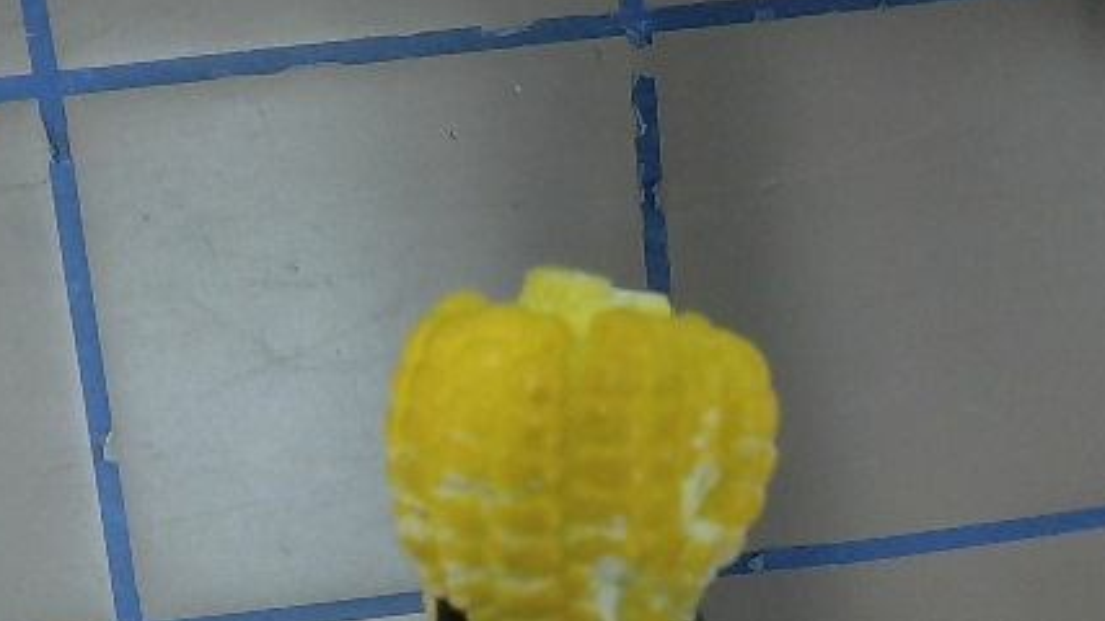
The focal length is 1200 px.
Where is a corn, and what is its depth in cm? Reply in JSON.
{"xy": [578, 430], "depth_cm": 14.1}
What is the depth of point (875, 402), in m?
0.517
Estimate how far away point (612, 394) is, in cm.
14.1
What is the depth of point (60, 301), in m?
0.495
